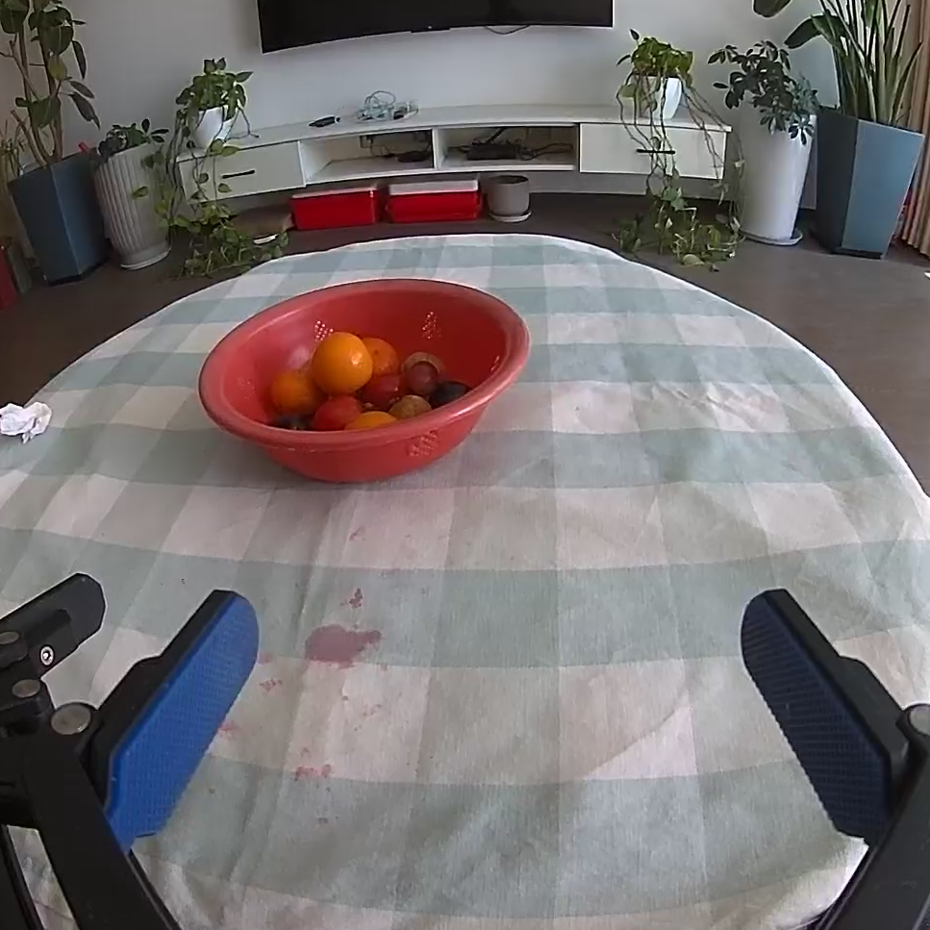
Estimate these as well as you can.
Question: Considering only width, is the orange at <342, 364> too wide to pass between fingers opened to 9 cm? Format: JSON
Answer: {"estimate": false}

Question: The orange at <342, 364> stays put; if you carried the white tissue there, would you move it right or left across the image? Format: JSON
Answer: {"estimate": "right"}

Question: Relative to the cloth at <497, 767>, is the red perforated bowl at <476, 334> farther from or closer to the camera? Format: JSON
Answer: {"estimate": "farther"}

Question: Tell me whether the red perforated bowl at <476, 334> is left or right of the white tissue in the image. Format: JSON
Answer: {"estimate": "right"}

